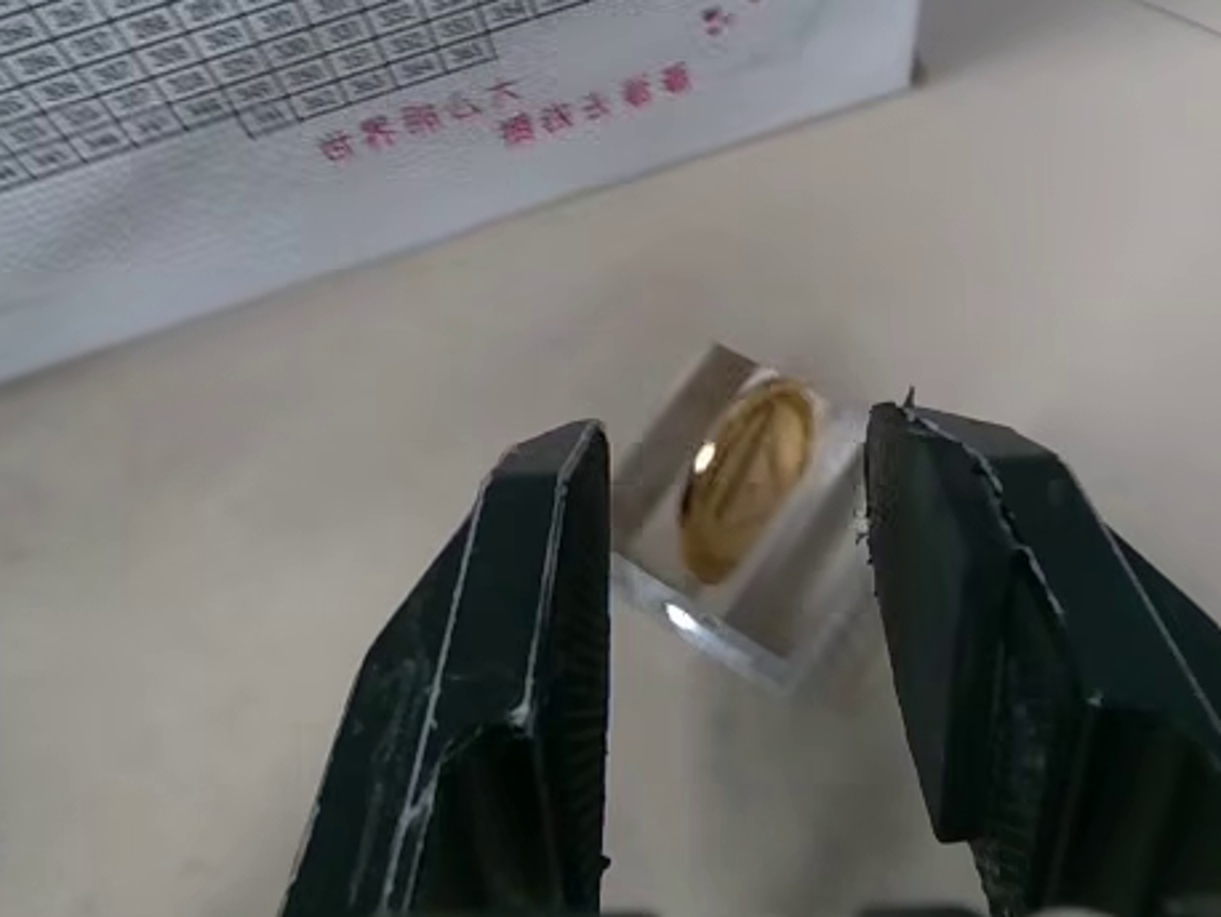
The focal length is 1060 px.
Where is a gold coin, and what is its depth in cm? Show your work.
Pixel: (750, 475)
Edge pixels: (682, 559), (804, 388)
Size in the image = sqrt((804 - 682)^2 + (559 - 388)^2) = 210 px
Actual size ≈ 2.5 cm
Distance from the camera = focal length * actual size / size in the image = 1060 * 2.5 / 210 = 12.6 cm
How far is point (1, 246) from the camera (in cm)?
13.8
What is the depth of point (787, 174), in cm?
15.8
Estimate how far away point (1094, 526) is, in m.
0.072
